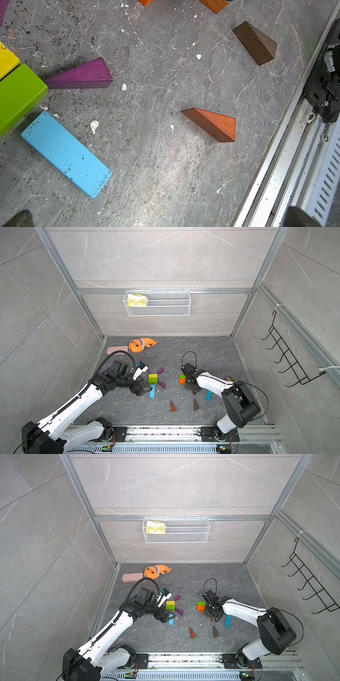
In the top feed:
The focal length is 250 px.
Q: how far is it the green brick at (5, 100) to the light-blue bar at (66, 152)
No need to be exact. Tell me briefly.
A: That's roughly 7 centimetres.
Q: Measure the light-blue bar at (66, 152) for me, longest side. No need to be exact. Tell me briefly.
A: 9 centimetres or so.
